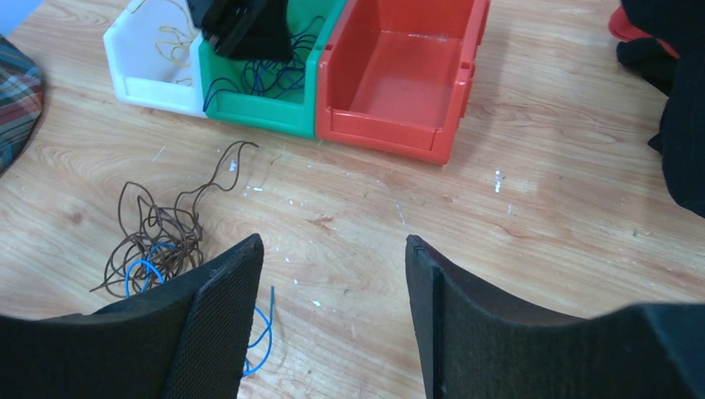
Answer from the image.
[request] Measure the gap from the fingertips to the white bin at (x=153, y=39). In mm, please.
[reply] approximately 385 millimetres
